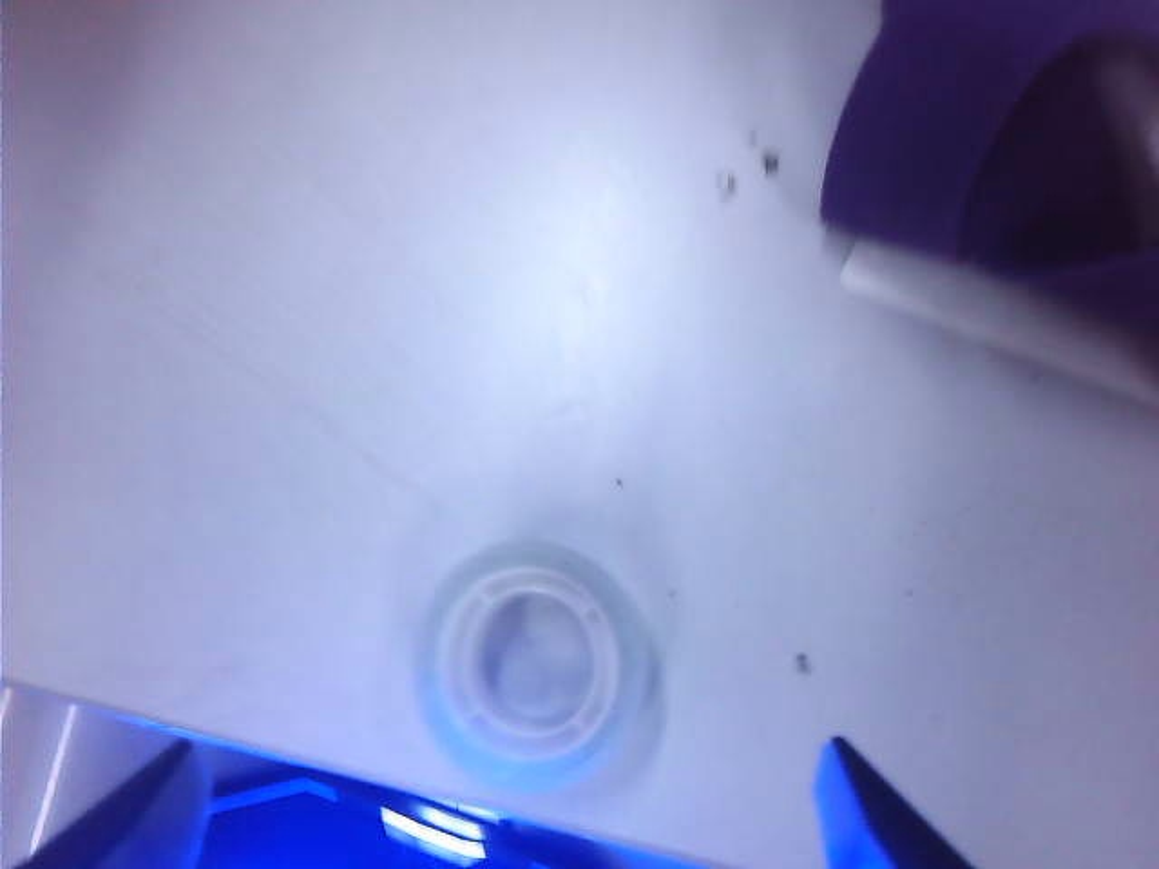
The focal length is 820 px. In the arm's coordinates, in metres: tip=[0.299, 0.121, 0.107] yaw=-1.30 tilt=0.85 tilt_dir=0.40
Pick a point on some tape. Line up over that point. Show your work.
Tape: at (529, 668)
Spot straight below the gripper: (605, 718)
Offset right in the image ≈ -0.016 m
Offset up in the image ≈ 0.009 m
Image right, in the arm's axes = (cos(yaw), sin(yaw)) = (cos(-1.30), sin(-1.30)) = (0.267, -0.964)
Image up, in the arm's axes = (-sin(yaw), cos(yaw)) = (0.964, 0.267)
Move = offset right × image right + offset up × image up = -0.016 × (0.267, -0.964) + 0.009 × (0.964, 0.267) = (0.004, 0.018) m
Target = tip + move = (0.299, 0.121) + (0.004, 0.018) = (0.303, 0.139) m
Distance to move = √(0.004² + 0.018²) = 0.018 m
Lined up to begin with (within 0.02 m)? 0.018 < 0.02, so yes
